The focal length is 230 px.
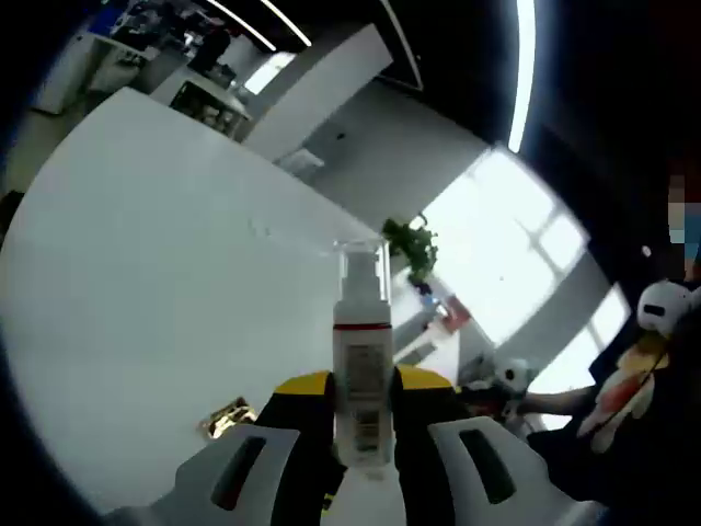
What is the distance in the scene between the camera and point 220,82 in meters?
2.157

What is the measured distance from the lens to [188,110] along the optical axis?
1.918 m

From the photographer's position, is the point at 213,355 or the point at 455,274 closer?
the point at 213,355

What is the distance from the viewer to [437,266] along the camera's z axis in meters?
2.561

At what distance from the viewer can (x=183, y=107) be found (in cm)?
183.5

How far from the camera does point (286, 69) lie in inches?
82.91

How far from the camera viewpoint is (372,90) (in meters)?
3.175

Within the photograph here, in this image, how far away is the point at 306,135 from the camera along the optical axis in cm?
271.8

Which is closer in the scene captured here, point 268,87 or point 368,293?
point 368,293

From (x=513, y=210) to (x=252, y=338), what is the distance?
9.506 ft

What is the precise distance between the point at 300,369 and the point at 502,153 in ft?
10.627

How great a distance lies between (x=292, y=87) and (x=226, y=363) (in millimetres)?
2805

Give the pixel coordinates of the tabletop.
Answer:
(153, 274)

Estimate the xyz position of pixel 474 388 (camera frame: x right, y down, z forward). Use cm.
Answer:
(24.6, 26.1, 38.1)

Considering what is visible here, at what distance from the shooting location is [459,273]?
2449 millimetres

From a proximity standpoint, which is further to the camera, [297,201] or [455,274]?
[455,274]

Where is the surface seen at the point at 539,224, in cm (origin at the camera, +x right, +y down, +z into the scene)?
(216.7, -43.9, 208.1)

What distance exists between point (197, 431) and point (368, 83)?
14.888 ft

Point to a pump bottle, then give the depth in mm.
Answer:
(362,362), 95 mm
